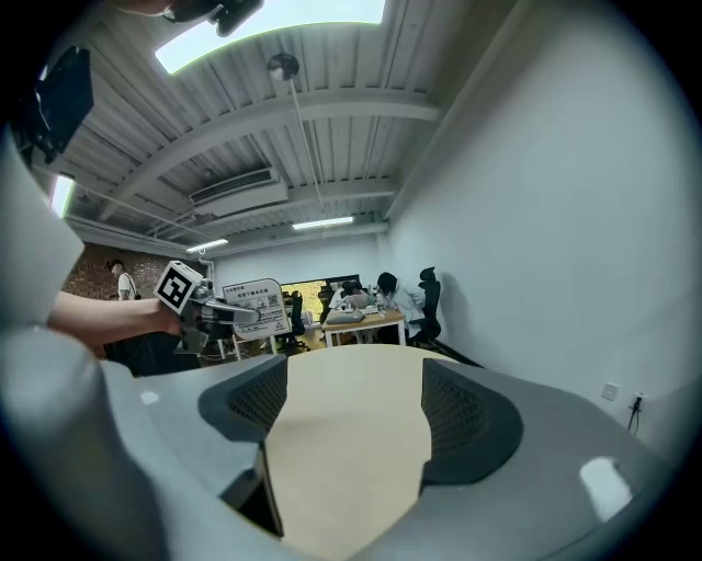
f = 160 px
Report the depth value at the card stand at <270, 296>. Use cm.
29.7 cm
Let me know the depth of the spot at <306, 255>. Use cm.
435.5 cm
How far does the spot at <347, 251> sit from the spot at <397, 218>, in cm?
174.2 cm
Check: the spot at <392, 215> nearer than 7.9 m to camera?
yep
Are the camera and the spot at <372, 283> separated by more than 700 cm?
nope
